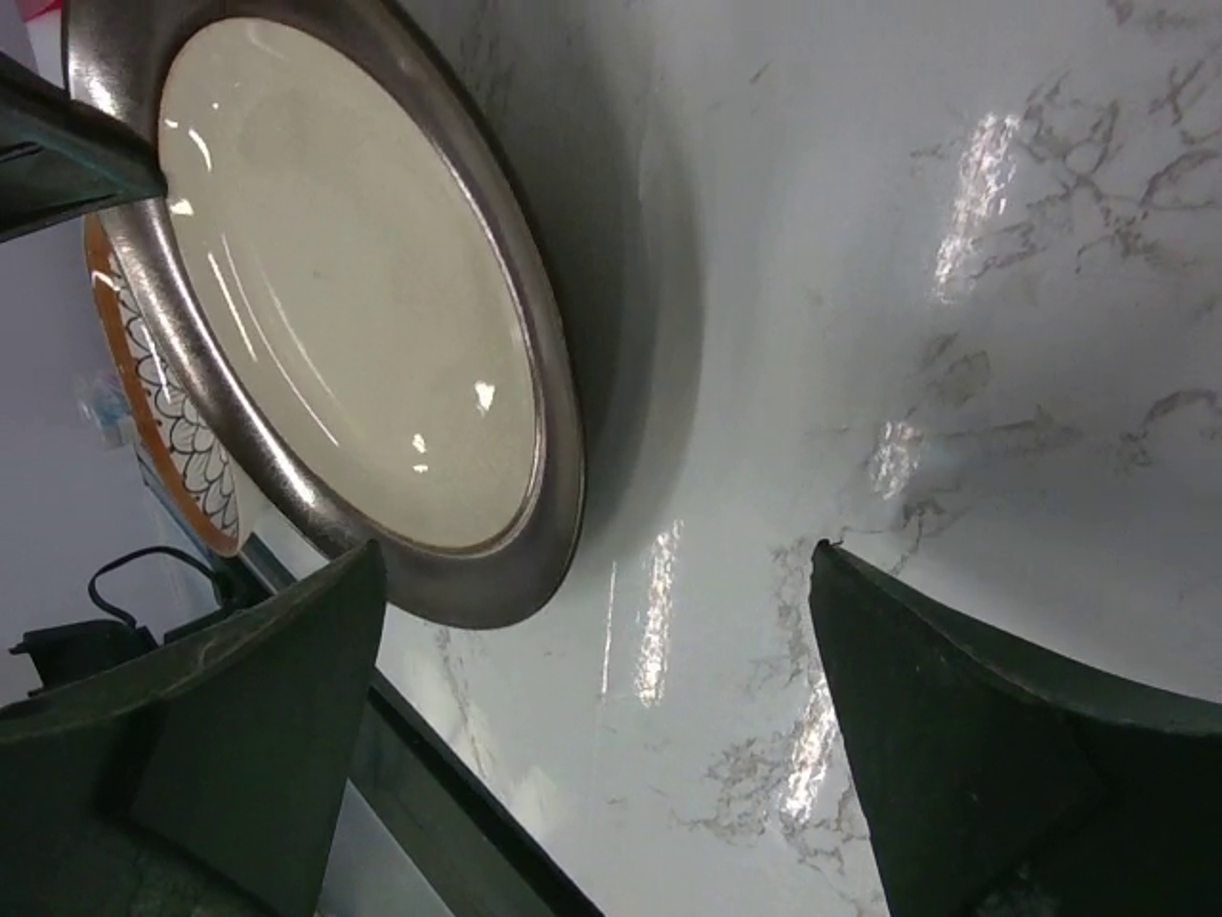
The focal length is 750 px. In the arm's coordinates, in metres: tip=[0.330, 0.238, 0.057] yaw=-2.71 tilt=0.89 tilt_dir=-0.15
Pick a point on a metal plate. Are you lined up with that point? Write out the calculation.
Metal plate: pixel (346, 287)
Spot straight below the gripper: (747, 486)
Offset right in the picture ~ -0.146 m
Offset up in the picture ~ 0.031 m
Picture right, in the arm's axes = (cos(yaw), sin(yaw)) = (cos(-2.71), sin(-2.71)) = (-0.908, -0.418)
Picture up, in the arm's axes = (-sin(yaw), cos(yaw)) = (0.418, -0.908)
Move = offset right * picture right + offset up * picture up = -0.146 * (-0.908, -0.418) + 0.031 * (0.418, -0.908) = (0.146, 0.033) m
New position = tip + move = (0.330, 0.238) + (0.146, 0.033) = (0.476, 0.271) m
Distance to move = sqrt(0.146**2 + 0.033**2) = 0.150 m
Lined up (within 0.02 m)? 0.150 >= 0.02, so no
